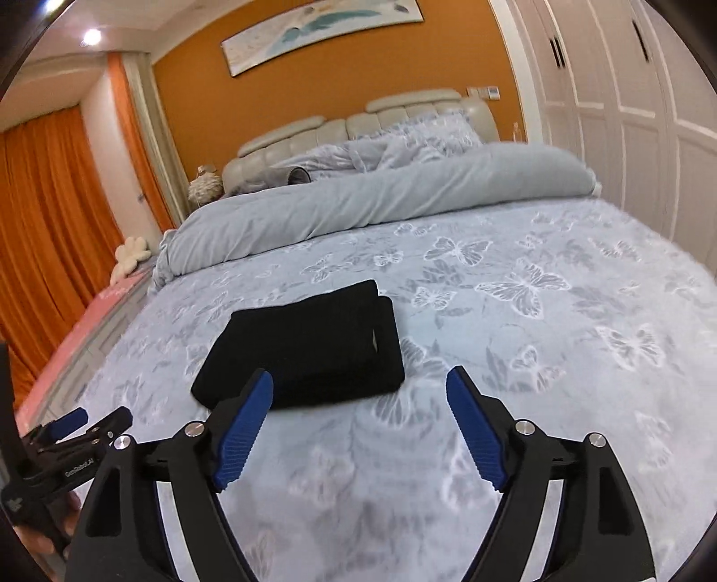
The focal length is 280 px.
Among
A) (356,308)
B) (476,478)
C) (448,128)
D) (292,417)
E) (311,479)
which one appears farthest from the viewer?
(448,128)

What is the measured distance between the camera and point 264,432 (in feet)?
1.052

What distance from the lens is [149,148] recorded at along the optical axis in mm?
1402

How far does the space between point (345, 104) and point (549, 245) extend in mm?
1722

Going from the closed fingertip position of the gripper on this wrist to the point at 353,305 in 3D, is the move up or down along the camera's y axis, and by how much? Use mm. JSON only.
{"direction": "up", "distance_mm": 30}

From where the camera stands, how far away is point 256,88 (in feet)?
4.994

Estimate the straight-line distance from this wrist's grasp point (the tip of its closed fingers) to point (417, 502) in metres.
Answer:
0.181

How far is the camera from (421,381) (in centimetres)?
33.1

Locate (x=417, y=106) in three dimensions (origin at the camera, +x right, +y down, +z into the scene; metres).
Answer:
(0.361, -1.223, 1.399)

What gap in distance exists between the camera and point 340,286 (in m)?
0.576

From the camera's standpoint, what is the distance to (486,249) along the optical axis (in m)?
0.547

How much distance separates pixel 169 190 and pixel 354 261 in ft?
6.292

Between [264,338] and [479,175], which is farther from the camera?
[479,175]

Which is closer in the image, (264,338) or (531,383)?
(531,383)

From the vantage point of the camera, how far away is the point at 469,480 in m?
0.211

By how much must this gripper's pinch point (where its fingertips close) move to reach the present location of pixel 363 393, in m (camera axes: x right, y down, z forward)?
(0.003, 0.076, 0.198)

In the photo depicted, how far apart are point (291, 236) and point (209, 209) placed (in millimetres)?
549

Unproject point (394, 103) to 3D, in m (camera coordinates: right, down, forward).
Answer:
(0.215, -1.255, 1.426)

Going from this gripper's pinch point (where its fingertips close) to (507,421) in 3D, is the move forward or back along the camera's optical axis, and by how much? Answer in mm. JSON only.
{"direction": "back", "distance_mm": 52}

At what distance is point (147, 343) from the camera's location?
62.6 cm

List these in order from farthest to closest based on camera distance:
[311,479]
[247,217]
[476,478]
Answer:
[247,217]
[311,479]
[476,478]

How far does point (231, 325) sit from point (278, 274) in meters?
0.289

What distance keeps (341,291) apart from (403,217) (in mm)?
455

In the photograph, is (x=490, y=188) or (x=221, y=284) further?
(x=221, y=284)

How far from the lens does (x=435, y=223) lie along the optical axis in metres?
0.730

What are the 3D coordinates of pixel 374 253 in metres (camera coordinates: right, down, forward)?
(0.034, -0.117, 0.666)

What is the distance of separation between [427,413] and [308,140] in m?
1.742
